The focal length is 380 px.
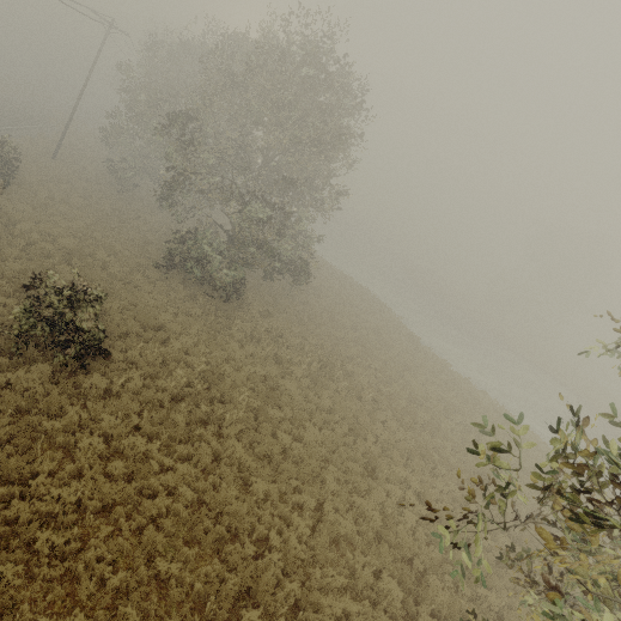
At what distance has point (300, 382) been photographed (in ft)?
58.0

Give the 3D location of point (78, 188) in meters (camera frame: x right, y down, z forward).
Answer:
(-16.81, -8.84, 25.94)

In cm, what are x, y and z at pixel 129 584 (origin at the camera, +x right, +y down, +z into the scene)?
(-362, 543, 781)

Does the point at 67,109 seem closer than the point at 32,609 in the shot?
No

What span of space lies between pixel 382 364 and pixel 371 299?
13511 mm

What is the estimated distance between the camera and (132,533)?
8866 millimetres

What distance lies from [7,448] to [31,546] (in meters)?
2.39

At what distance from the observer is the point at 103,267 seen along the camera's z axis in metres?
18.5

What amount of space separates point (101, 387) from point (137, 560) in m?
5.10

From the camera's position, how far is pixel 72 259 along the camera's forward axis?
57.1 ft

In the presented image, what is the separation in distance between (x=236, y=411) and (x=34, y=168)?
25514 millimetres

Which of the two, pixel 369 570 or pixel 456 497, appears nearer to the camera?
pixel 369 570

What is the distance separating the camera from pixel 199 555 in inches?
363

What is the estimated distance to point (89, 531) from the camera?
27.6 ft

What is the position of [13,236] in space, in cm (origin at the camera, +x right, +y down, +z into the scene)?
(-1400, -350, 1684)

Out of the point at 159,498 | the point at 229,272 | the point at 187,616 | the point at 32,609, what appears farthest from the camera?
the point at 229,272

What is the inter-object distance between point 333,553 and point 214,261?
13444mm

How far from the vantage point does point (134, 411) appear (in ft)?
37.3

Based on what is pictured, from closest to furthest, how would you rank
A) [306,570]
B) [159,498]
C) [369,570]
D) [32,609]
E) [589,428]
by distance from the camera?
1. [32,609]
2. [159,498]
3. [306,570]
4. [369,570]
5. [589,428]

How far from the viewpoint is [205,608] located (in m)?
8.39

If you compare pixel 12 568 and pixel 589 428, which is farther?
pixel 589 428
